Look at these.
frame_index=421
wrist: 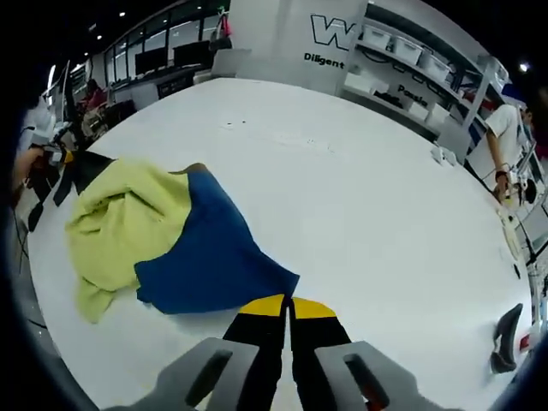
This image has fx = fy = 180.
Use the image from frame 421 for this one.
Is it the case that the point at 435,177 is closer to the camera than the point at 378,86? Yes
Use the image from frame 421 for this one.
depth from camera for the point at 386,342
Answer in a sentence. The distance from the camera to the point at 386,342 is 5.4 inches.
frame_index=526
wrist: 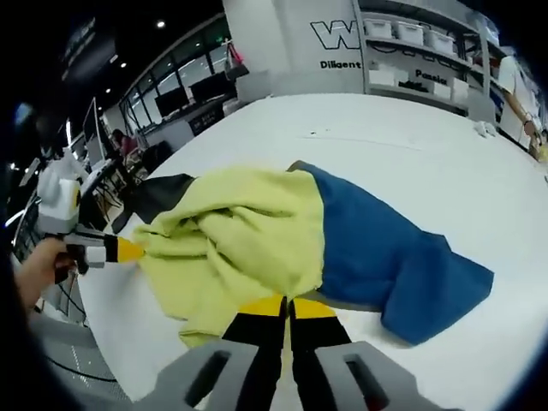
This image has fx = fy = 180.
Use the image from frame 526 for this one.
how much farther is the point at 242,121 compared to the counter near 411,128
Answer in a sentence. From the viewpoint, the point at 242,121 is farther than the counter near 411,128 by approximately 9.4 inches.
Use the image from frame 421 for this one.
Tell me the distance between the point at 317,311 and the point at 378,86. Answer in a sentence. From the point at 317,311 to the point at 378,86 it is 89.5 inches.
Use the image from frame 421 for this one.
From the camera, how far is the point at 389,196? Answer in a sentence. The z-distance from the camera to the point at 389,196 is 11.3 inches.
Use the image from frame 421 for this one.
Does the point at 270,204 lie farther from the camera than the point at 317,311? Yes
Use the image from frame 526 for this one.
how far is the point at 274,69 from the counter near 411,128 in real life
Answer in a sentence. Going straight from the counter near 411,128 to the point at 274,69 covers 87.4 inches.
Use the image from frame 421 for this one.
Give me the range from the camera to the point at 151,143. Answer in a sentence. The distance between the lens and the point at 151,143 is 11.7 inches.
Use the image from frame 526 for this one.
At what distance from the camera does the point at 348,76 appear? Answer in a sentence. The point at 348,76 has a depth from the camera of 69.0 inches.
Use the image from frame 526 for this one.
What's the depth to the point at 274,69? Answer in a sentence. Along the camera's viewing axis, the point at 274,69 is 70.2 inches out.
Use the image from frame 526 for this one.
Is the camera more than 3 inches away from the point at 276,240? Yes
